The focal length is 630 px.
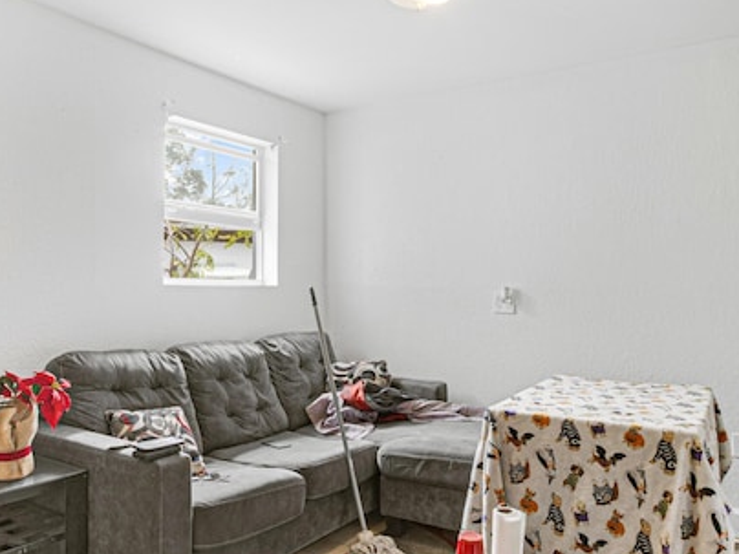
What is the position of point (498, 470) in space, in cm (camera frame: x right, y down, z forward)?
(42, 63, 202)

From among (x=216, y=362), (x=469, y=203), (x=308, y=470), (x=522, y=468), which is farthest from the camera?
(x=469, y=203)

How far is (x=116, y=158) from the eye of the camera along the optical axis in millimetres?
3038

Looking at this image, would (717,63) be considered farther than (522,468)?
Yes

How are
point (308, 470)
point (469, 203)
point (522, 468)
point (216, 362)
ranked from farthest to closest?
point (469, 203), point (216, 362), point (308, 470), point (522, 468)

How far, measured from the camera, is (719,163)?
3.12 metres

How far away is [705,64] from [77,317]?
3.22 m

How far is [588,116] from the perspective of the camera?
11.3ft

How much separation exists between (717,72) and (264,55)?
7.35 ft

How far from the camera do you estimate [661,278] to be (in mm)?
3228

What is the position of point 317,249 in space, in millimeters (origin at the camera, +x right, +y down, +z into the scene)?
(-359, -181, 4319)

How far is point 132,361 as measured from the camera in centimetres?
279

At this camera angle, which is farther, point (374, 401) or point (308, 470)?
point (374, 401)

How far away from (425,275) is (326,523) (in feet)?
5.76

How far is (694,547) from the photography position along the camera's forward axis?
1.75 m

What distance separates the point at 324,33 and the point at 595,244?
1.76m

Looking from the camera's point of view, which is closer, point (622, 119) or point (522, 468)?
point (522, 468)

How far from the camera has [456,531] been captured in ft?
9.16

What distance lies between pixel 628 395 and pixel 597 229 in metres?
1.26

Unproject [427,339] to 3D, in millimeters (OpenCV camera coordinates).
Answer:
(359, 394, 3923)

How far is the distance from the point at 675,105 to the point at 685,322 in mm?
1089

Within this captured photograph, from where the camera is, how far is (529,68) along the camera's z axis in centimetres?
352

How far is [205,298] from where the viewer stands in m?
3.52
